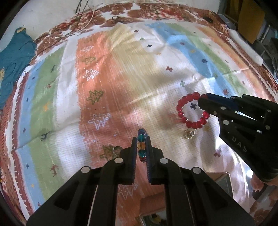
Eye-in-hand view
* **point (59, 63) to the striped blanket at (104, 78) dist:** 22 cm
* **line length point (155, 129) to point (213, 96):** 12 cm
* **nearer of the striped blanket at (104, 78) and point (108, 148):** Point (108, 148)
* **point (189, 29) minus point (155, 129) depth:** 20 cm
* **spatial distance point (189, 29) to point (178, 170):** 64 cm
